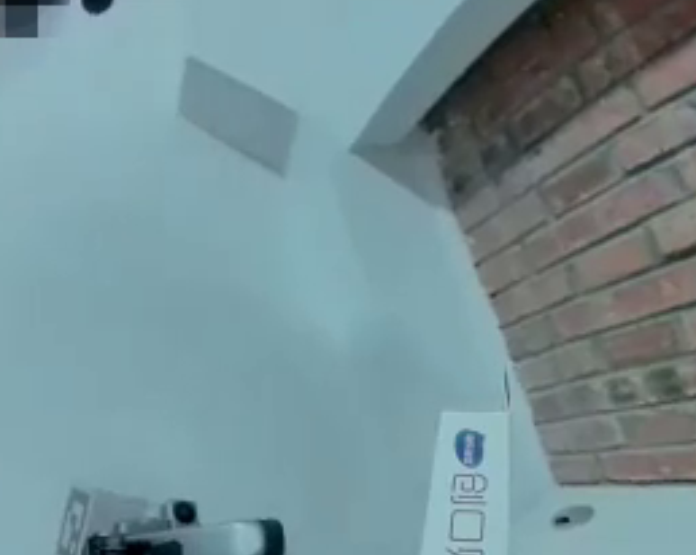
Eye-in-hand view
Q1. The spot at pixel <584, 338> and the spot at pixel <209, 338>: which of them is farther from the lens?
A1. spot at pixel <209, 338>

Q2. The spot at pixel <478, 475> and the spot at pixel <190, 95>: which of them is farther from the lens?
A2. spot at pixel <190, 95>

Q3. The spot at pixel <694, 57> and the spot at pixel <362, 421>: which of them is farther from the lens?
A3. spot at pixel <362, 421>

Q4. Tell me how far it is between the spot at pixel <584, 338> and the spot at pixel <362, 421>. Measure in inches. A rough figure will do. Digits only.
A4. 14

Q5. Does the spot at pixel <470, 22> lie beyond 10 in of the camera? (yes/no)
A5. Yes.

Q6. The spot at pixel <478, 475> is how far from the spot at pixel <209, 338>? Measure in inches. A rough figure will do. Digits only.
A6. 24

